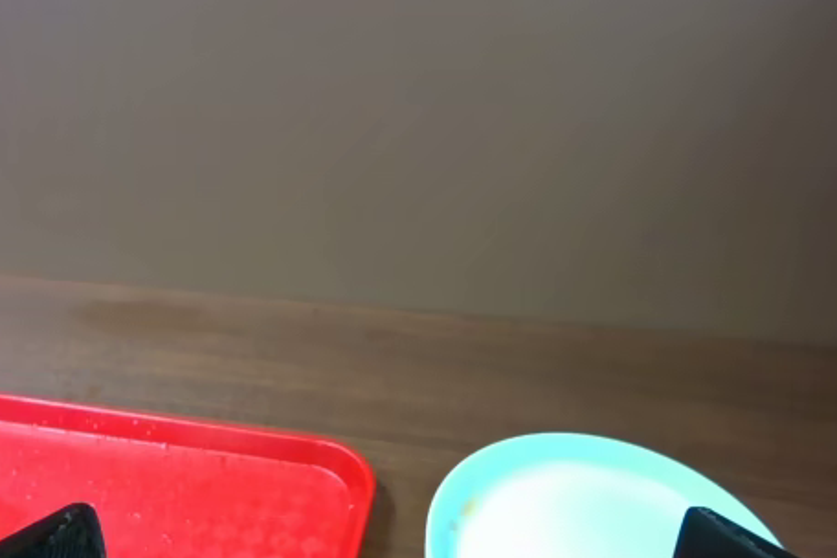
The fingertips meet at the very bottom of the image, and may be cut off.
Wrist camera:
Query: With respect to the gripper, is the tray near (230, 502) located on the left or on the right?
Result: left
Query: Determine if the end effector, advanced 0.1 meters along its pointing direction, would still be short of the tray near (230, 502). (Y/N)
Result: Y
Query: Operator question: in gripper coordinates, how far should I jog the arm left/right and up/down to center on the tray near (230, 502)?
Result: left: 0.098 meters, down: 0.182 meters
